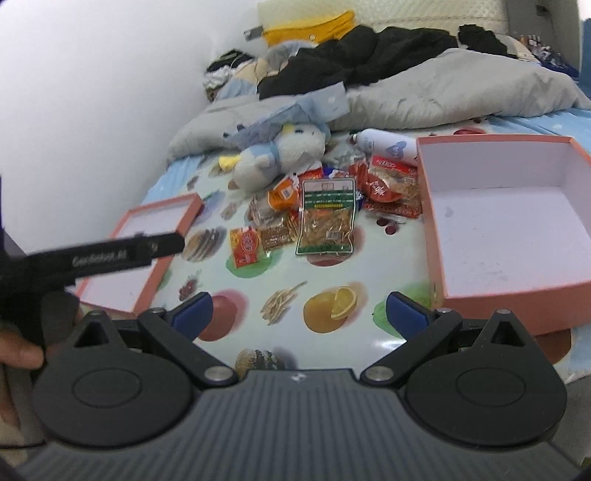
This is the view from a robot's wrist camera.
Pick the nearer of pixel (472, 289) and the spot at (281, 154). pixel (472, 289)
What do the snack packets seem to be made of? They seem to be made of thin, shiny plastic.
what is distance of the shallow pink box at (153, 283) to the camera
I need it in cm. 49.2
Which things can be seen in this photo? There are snack packets, a plush toy, a white bottle, two open pink-edged boxes, a fruit-print covering, bedding, dark clothes and a black gripper.
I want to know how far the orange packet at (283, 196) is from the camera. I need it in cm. 56.4
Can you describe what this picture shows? A gripper with two dark jaws faces a fruit-patterned surface holding a pile of small packets and a soft toy, with open boxes on either side and rumpled bedding behind.
